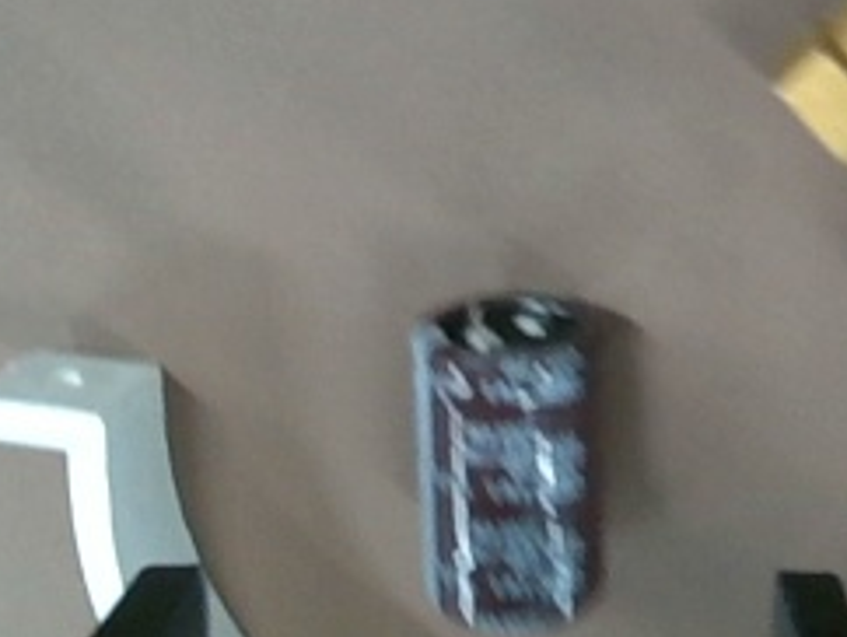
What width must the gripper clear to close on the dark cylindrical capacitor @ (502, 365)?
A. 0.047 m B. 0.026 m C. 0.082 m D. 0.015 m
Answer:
B.
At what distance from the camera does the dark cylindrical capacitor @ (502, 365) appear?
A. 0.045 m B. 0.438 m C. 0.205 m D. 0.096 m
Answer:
C.
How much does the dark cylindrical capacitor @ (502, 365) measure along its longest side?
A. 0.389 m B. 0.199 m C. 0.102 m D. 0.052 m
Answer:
D.
